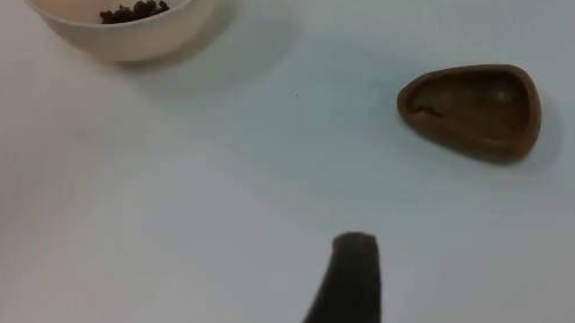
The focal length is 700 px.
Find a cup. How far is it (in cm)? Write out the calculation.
Location: (472, 110)
Edges: (399, 114), (541, 114)
Apparent size = 541 - 399 = 142 px
Real size ≈ 9.1 cm
Distance from the camera = focal length · real size / apparent size = 700 · 9.1 / 142 = 44.9 cm
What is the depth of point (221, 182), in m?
0.46
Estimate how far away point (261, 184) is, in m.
0.45
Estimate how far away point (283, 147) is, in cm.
47.2
